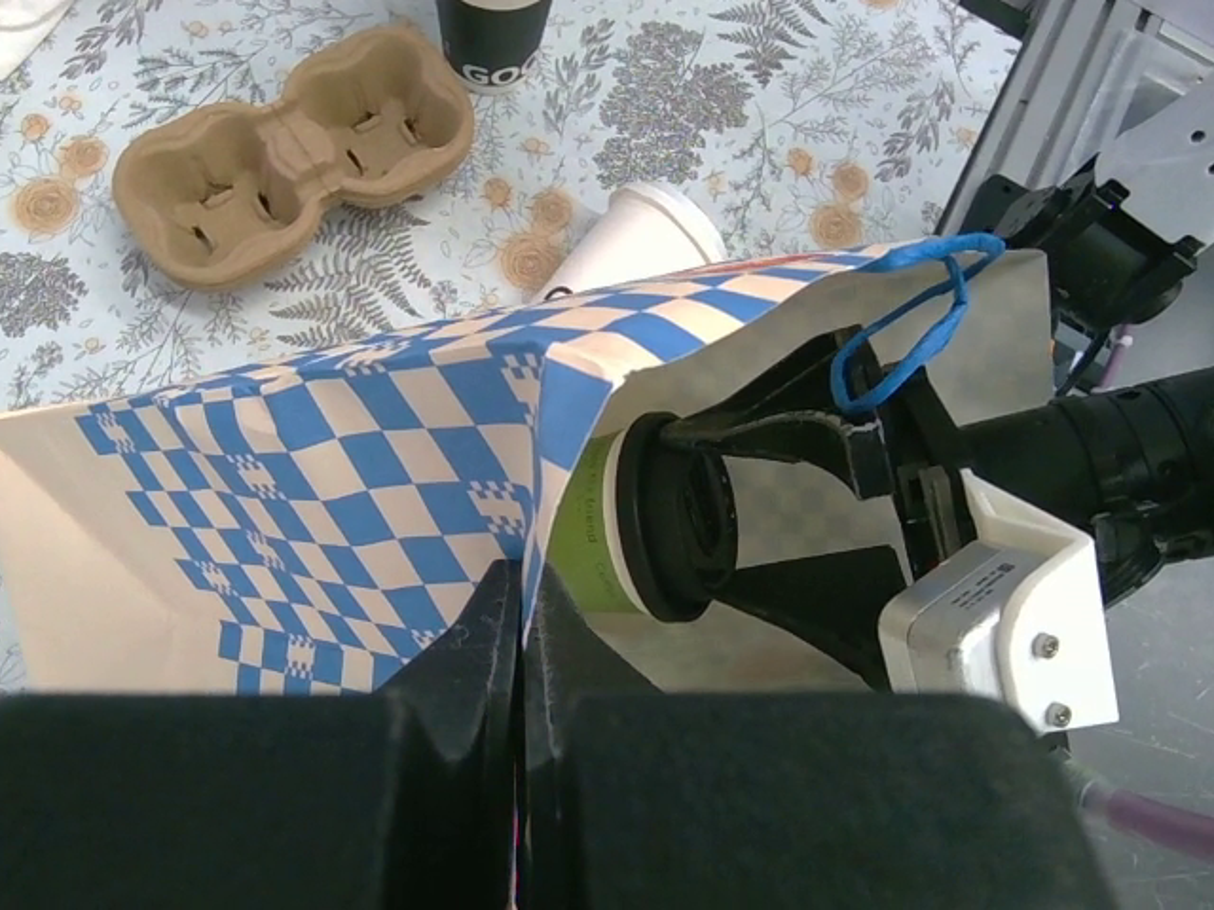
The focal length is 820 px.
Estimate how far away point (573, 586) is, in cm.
33.8
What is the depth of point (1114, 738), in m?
0.52
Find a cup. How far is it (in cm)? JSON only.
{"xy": [486, 61], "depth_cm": 53.7}
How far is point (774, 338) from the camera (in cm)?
30.9
